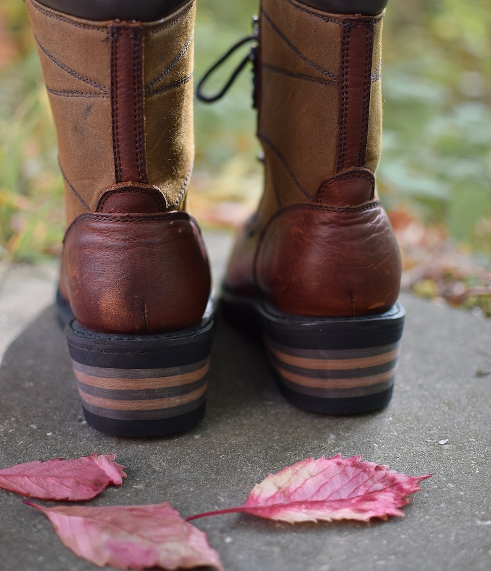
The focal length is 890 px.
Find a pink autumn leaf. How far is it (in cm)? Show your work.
Location: (330, 491)
Opposite edges: (187, 519), (430, 474)
Span in pixels = √((430 − 187)² + (519 − 474)²) = 247 px
Physical span ≈ 11.7 cm
Depth = focal length × physical span / span in pixels = 890 × 11.7 / 247 = 42.2 cm
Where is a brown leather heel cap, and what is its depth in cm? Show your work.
Location: (135, 272)
Opposite edges: (64, 266), (209, 279)
Span in pixels = √((209 − 64)² + (279 − 266)²) = 146 px
Physical span ≈ 7.6 cm
Depth = focal length × physical span / span in pixels = 890 × 7.6 / 146 = 46.3 cm
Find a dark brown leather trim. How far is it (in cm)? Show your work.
Location: (128, 101)
Opposite edges: (125, 22), (132, 180)
Span in pixels = √((132 − 125)² + (180 − 22)²) = 158 px
Physical span ≈ 7.8 cm
Depth = focal length × physical span / span in pixels = 890 × 7.8 / 158 = 43.9 cm
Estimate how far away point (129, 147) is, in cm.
44.5
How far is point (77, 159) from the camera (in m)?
0.470
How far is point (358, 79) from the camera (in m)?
0.462
